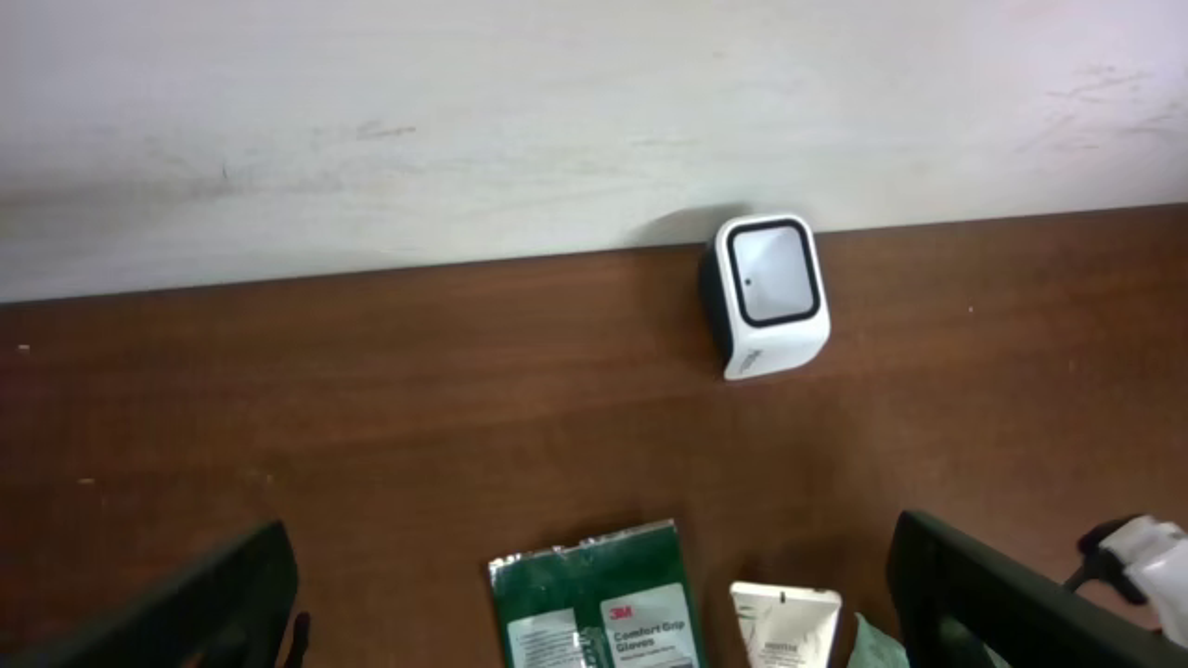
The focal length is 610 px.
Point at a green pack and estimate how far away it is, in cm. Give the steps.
Position in the image: (591, 600)
Edge pixels: (501, 629), (689, 593)
Apparent span = sqrt((689 - 501)^2 + (629 - 593)^2) = 191 px
True span: about 13.9 cm
Depth = focal length * true span / apparent span = 610 * 13.9 / 191 = 44.4 cm
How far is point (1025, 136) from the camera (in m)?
0.516
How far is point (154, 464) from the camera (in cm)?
45.5
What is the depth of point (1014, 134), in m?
0.510
